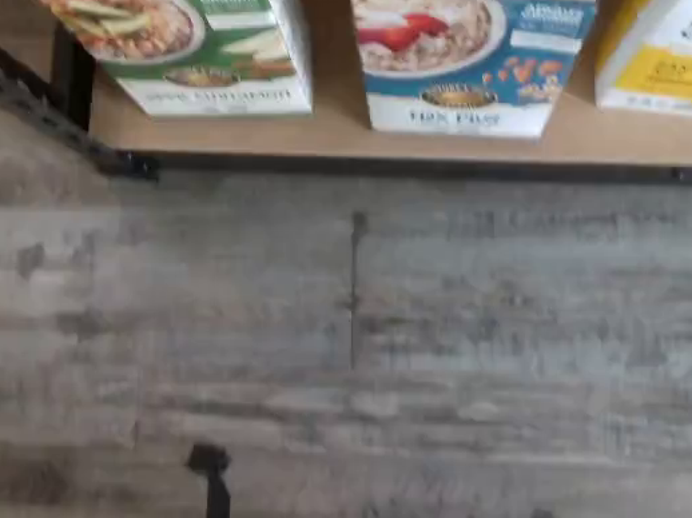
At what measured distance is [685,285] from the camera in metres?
0.649

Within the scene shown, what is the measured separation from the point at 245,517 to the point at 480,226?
1.010ft

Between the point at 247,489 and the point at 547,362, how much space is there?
0.872 ft

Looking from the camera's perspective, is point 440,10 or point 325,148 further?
point 325,148

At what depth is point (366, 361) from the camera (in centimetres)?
66.7

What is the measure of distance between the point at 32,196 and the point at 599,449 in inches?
20.59

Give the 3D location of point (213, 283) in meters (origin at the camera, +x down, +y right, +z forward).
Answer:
(0.021, -0.113, 0.689)

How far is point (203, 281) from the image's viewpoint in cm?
69.1

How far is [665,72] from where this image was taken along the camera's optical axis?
0.507 m

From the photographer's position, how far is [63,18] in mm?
460

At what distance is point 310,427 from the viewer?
66.5 centimetres

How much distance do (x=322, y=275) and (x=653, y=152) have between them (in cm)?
27.9

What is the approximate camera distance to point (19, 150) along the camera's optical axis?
72.2 centimetres

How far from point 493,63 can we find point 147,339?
1.250ft

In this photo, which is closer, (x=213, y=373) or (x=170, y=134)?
(x=170, y=134)

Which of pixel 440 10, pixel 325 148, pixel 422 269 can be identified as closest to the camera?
pixel 440 10

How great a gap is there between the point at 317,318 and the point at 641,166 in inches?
11.18

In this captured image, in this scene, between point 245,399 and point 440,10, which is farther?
point 245,399

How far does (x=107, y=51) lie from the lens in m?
0.499

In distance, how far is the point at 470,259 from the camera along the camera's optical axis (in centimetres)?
66.9

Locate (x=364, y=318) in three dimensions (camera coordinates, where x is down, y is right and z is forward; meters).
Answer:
(0.050, 0.015, 0.672)

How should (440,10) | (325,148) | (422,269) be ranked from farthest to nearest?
(422,269)
(325,148)
(440,10)

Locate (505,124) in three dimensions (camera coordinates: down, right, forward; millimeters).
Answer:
(-95, 113, 564)
